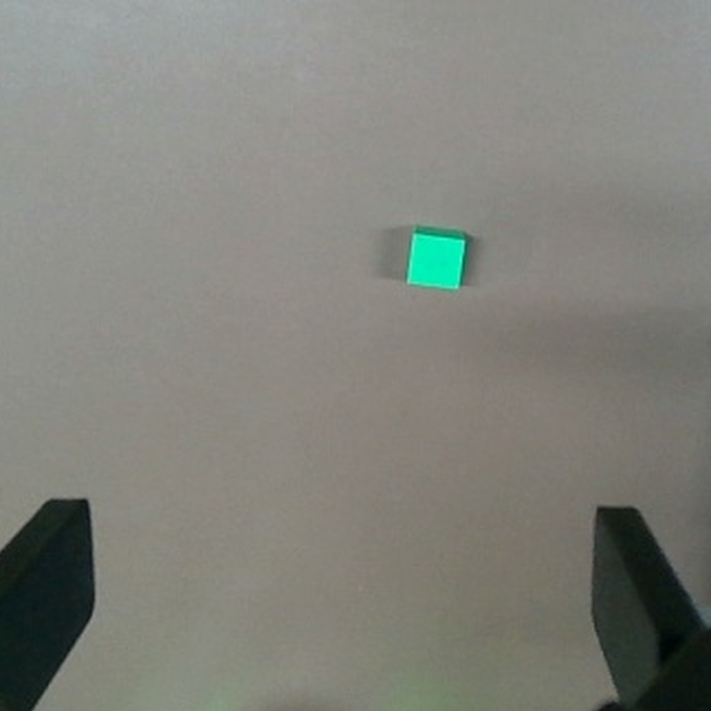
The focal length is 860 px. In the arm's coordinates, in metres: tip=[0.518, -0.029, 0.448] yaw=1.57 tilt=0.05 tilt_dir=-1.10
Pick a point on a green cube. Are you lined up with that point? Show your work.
Green cube: at (436, 260)
Going straight down, the gripper lands at: (410, 262)
Gap right in the image ≈ 0.018 m
Gap up in the image ≈ 0.001 m
Image right, in the arm's axes = (cos(yaw), sin(yaw)) = (cos(1.57), sin(1.57)) = (0.001, 1.000)
Image up, in the arm's axes = (-sin(yaw), cos(yaw)) = (-1.000, 0.001)
Move = gap right · image right + gap up · image up = 0.018 · (0.001, 1.000) + 0.001 · (-1.000, 0.001) = (-0.001, 0.018) m
Goal = tip + move = (0.518, -0.029) + (-0.001, 0.018) = (0.517, -0.011) m
Distance to move = √((-0.001)² + 0.018²) = 0.018 m
Lined up (within 0.02 m)? 0.018 < 0.02, so yes
